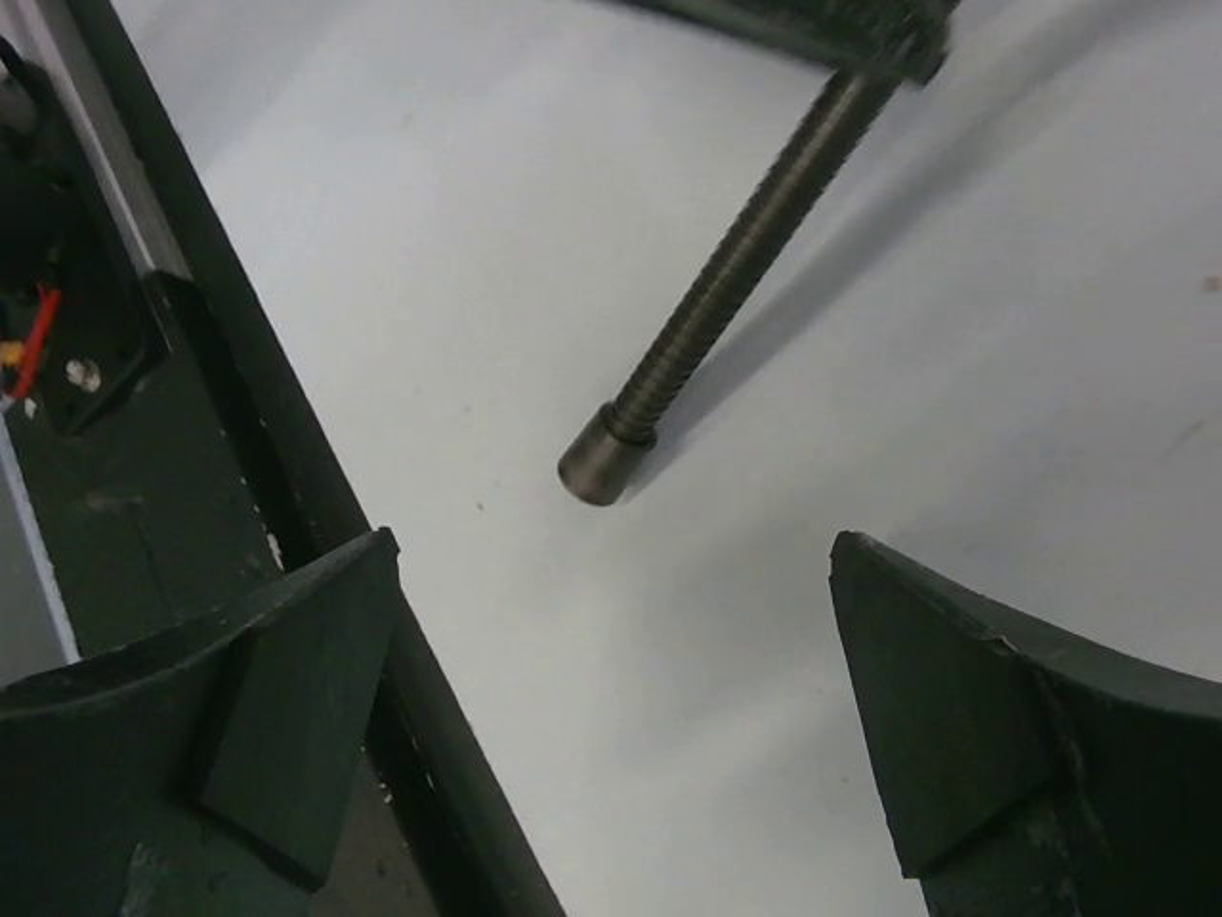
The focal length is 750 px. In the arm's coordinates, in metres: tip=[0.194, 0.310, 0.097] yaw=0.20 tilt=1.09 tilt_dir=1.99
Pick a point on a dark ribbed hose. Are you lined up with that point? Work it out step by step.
Dark ribbed hose: at (850, 100)
Where the gripper would land if lowered vertically: (727, 560)
Offset right in the picture ≈ 0.049 m
Offset up in the picture ≈ 0.100 m
Picture right, in the arm's axes = (cos(yaw), sin(yaw)) = (cos(0.20), sin(0.20)) = (0.980, 0.199)
Picture up, in the arm's axes = (-sin(yaw), cos(yaw)) = (-0.199, 0.980)
Move = offset right × picture right + offset up × picture up = 0.049 × (0.980, 0.199) + 0.100 × (-0.199, 0.980) = (0.028, 0.108) m
New position = tip + move = (0.194, 0.310) + (0.028, 0.108) = (0.222, 0.418) m
Length of the move = √(0.028² + 0.108²) = 0.112 m
Lined up (within 0.02 m)? 0.112 ≥ 0.02, so no
